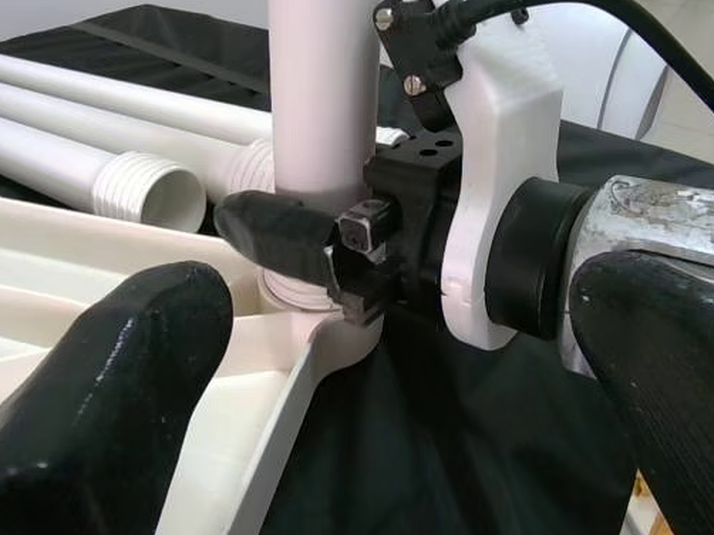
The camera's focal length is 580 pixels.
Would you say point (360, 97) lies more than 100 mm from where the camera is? Yes.
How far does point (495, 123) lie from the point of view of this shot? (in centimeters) 15.5 cm.
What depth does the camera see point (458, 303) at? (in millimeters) 179 mm.
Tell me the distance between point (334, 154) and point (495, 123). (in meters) 0.066 m.
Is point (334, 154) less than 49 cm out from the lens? Yes.
